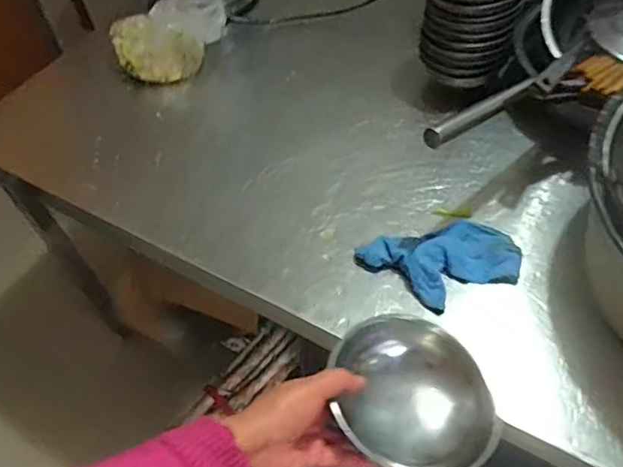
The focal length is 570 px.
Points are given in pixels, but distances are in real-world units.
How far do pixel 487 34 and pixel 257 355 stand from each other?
32.91 inches

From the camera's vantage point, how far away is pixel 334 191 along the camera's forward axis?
886mm

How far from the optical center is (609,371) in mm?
764

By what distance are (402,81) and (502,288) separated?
1.344 feet

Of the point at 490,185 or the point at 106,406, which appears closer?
the point at 490,185

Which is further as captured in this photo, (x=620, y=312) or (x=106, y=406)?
(x=106, y=406)

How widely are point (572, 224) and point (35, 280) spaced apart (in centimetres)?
156.8

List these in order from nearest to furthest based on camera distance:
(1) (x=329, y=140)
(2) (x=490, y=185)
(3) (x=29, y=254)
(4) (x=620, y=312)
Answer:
(4) (x=620, y=312), (2) (x=490, y=185), (1) (x=329, y=140), (3) (x=29, y=254)

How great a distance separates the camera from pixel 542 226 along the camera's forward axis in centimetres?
80.6

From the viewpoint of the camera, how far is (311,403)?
0.493 metres

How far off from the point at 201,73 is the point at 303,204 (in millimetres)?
433

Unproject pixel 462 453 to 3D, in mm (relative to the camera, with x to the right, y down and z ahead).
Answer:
(145, 210, 540)

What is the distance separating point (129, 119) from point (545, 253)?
747 millimetres

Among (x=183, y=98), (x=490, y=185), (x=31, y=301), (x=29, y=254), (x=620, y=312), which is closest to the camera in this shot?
(x=620, y=312)

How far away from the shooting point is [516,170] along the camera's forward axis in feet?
2.831

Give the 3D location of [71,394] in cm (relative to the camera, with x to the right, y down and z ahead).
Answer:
(-79.3, 53.2, 187.7)

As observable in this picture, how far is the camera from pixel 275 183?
0.911 meters

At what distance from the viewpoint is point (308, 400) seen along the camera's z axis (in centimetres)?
49.0

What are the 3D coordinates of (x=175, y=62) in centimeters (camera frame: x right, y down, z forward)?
(-25.9, -32.6, 109.2)

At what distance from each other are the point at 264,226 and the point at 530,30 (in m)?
0.539

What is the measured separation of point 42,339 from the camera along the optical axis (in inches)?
71.22

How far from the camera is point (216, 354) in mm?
1327

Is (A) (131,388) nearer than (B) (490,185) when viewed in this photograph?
No
